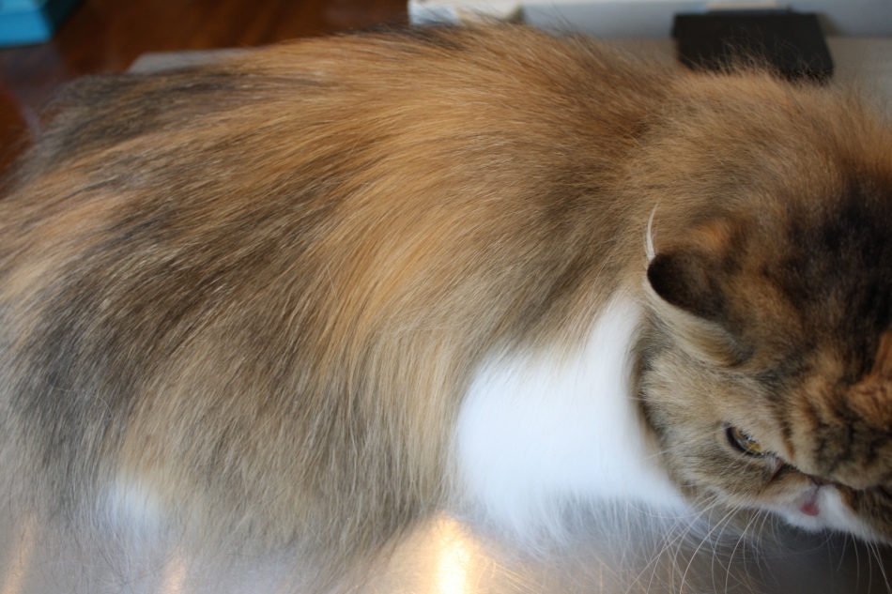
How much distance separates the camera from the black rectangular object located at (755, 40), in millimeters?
Approximately 518 millimeters.
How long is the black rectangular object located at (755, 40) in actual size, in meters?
About 0.085 meters, I think.
